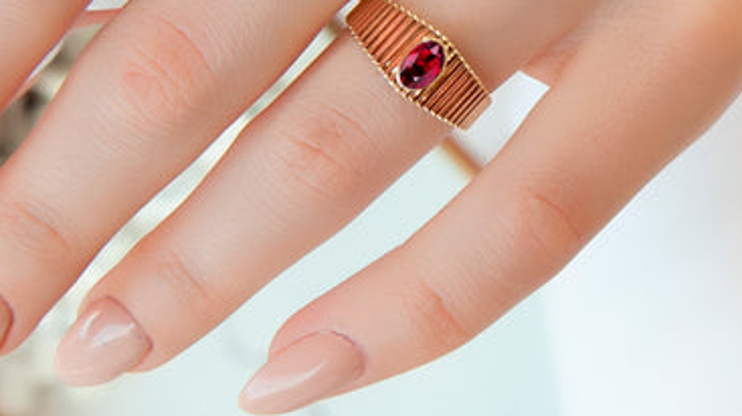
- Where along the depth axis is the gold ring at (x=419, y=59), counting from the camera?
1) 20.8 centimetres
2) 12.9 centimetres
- 1
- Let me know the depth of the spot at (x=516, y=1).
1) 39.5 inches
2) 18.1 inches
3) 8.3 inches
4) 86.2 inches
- 3
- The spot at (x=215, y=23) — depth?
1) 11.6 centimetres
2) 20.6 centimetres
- 2
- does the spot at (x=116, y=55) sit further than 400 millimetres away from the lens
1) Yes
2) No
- 2
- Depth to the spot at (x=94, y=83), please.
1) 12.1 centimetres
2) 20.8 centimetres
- 2
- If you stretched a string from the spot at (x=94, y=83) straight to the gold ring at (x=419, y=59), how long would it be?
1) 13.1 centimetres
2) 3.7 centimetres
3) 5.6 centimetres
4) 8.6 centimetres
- 2
